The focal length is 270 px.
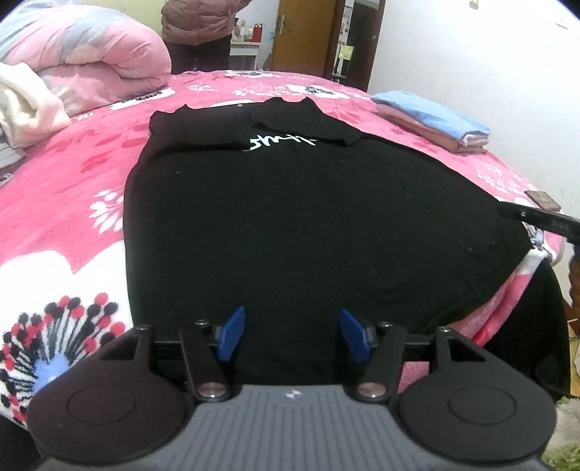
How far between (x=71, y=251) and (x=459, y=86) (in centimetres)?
185.7

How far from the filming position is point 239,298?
164 mm

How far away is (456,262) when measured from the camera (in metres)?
0.218

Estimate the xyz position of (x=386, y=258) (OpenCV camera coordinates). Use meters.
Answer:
(0.075, 0.009, 0.207)

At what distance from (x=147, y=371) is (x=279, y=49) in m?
2.536

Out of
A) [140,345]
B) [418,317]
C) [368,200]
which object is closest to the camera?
[140,345]

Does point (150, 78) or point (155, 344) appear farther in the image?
point (150, 78)

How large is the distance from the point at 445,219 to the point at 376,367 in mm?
256

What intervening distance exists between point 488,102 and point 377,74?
1.030 m

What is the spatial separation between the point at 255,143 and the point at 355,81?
3.037 meters

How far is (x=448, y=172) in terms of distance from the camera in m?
0.374

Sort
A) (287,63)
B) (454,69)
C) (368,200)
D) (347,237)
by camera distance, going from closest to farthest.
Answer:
1. (347,237)
2. (368,200)
3. (454,69)
4. (287,63)

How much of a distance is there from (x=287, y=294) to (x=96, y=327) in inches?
4.98

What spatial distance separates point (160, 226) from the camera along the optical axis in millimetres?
200

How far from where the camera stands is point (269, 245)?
0.201 metres

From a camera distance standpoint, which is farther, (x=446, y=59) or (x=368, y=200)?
(x=446, y=59)

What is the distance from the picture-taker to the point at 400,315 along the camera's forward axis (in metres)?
0.173

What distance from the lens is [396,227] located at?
24.0 centimetres

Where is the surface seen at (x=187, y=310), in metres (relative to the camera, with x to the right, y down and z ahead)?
(-0.062, 0.037, 0.150)

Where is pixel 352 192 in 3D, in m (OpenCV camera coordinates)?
(0.064, -0.059, 0.277)

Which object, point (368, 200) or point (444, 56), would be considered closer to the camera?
point (368, 200)

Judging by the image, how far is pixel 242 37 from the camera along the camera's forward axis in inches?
67.98

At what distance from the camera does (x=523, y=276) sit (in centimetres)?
25.3
